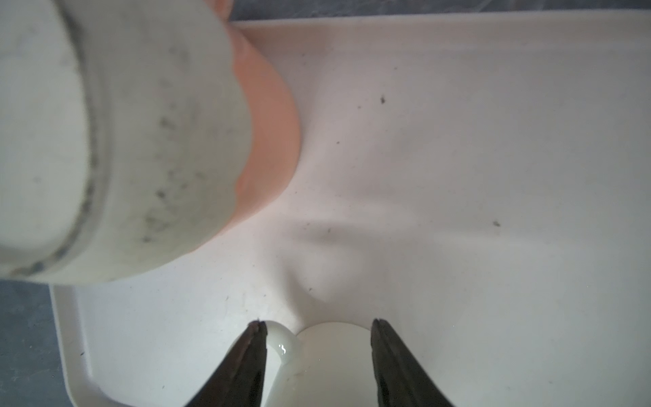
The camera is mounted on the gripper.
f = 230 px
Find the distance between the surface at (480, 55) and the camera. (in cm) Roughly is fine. 10 centimetres.
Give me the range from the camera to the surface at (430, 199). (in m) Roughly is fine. 0.12 metres.
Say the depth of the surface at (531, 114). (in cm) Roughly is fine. 10 centimetres.
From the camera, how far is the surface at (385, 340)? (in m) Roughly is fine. 0.08 metres.
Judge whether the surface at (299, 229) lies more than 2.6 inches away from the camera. Yes.
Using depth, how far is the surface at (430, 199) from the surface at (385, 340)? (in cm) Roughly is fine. 7 centimetres.
